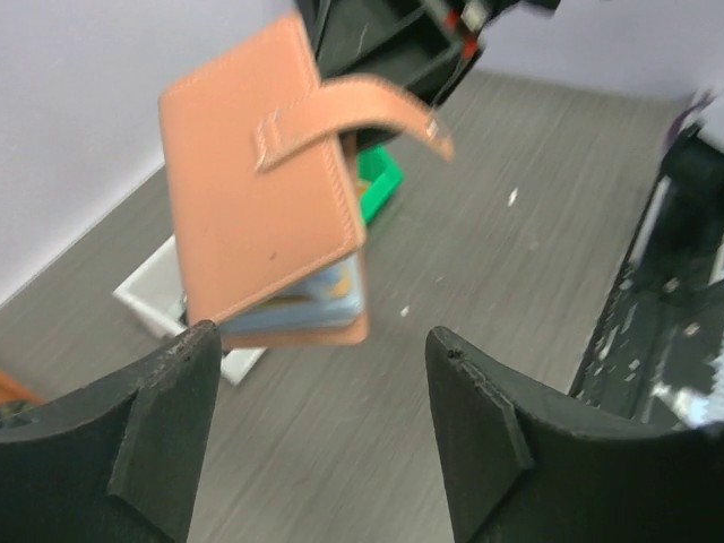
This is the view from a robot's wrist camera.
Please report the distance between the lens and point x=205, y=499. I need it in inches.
approximately 18.5 inches
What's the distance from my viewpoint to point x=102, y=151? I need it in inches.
approximately 29.3 inches
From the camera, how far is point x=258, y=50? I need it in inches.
approximately 7.1 inches
